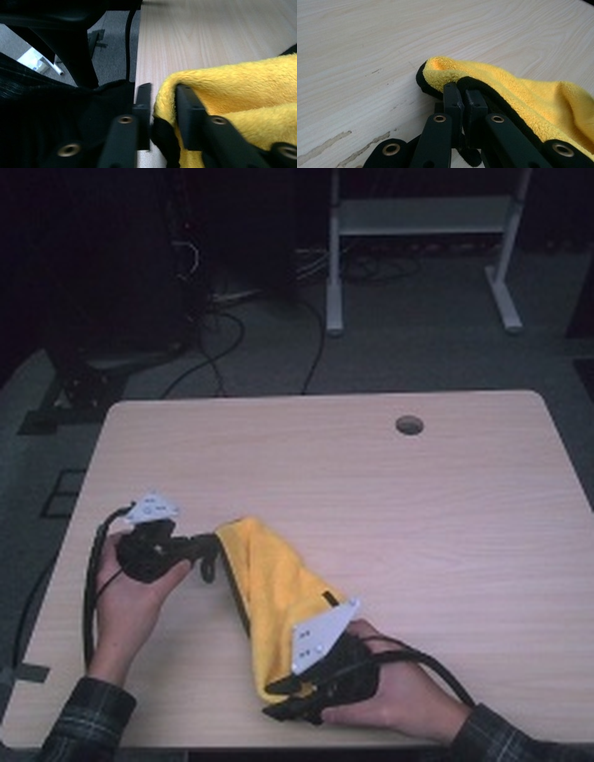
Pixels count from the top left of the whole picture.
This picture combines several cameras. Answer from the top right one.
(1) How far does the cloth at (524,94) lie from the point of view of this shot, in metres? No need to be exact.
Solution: Approximately 0.20 m.
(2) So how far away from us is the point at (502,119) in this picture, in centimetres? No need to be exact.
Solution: Roughly 7 cm.
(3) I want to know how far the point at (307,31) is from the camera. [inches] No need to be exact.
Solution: Looks like 9 in.
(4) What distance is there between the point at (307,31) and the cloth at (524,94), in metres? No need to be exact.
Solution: Somewhere around 0.32 m.
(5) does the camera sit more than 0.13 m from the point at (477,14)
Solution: Yes.
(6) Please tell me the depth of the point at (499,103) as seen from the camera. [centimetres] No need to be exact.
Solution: I'd estimate 11 cm.
